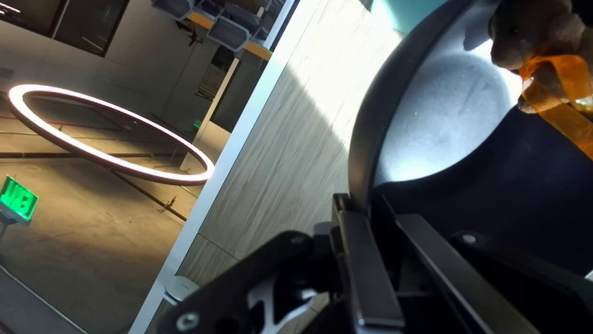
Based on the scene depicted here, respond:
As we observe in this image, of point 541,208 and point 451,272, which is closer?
point 451,272

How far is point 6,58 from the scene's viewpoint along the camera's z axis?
179.06 inches

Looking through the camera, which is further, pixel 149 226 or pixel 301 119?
pixel 149 226

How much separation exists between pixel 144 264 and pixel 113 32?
3.761m

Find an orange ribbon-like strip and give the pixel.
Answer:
[563, 101]

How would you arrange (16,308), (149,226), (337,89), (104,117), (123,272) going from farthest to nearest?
(104,117)
(149,226)
(123,272)
(16,308)
(337,89)

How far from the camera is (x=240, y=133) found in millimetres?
2007

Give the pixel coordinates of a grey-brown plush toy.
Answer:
(532,41)

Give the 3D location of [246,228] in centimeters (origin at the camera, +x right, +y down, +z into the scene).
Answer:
(-29.9, 34.2, 197.4)

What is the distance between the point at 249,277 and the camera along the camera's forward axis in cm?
9.5

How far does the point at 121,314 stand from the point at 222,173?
2249mm

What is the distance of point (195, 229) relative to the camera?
202.8 cm

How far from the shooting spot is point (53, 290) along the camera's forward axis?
313.3 centimetres

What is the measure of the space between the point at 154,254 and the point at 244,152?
110.66 inches

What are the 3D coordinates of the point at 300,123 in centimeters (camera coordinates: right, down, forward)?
(1.2, -26.2, 193.8)

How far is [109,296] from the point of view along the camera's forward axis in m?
3.374

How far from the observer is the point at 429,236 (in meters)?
0.121

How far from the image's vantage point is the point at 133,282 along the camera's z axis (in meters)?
3.652

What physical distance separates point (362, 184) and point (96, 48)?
20.998ft

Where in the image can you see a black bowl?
[501, 148]
